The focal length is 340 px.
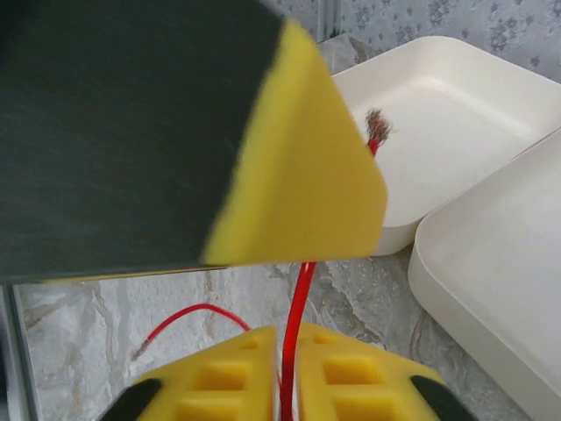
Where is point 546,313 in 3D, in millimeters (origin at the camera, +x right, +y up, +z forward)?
(264, -102, 338)

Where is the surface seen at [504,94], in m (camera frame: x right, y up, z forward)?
(0.330, 0.173, 0.502)

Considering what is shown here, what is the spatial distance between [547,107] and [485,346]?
362 mm

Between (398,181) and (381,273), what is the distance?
0.464 ft

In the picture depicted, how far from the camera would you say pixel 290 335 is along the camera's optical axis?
8.4cm

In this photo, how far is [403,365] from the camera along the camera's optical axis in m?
0.068

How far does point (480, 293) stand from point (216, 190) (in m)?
0.392

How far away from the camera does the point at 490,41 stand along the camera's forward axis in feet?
1.702

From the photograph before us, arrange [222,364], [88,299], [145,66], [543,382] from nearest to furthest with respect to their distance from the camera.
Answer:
[145,66] → [222,364] → [543,382] → [88,299]

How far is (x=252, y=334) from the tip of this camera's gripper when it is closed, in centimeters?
1.4

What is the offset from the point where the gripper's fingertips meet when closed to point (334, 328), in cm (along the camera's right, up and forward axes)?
(5.3, -8.4, 25.5)

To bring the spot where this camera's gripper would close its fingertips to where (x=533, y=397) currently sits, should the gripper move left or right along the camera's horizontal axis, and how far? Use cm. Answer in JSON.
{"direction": "right", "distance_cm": 19.2}

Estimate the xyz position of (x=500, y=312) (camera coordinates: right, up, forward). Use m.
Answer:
(0.221, -0.103, 0.342)

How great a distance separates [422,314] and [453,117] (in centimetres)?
33.9

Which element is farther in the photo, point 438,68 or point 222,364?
point 438,68

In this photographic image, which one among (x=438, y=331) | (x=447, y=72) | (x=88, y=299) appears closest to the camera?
(x=438, y=331)

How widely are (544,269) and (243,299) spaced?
0.328m

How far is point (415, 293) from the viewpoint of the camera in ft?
1.123

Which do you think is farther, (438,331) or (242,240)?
(438,331)

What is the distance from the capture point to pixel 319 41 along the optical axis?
2.571 ft

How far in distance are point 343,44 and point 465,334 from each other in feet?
2.030

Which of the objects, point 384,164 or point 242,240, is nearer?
point 242,240

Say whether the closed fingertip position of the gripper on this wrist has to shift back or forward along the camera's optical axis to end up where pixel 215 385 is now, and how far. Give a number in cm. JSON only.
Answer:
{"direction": "back", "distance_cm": 2.0}

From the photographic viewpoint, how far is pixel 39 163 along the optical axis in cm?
3.7

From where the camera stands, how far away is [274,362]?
7.0 centimetres

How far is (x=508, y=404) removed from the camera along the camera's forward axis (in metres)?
0.296

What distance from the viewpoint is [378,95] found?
56.4 cm
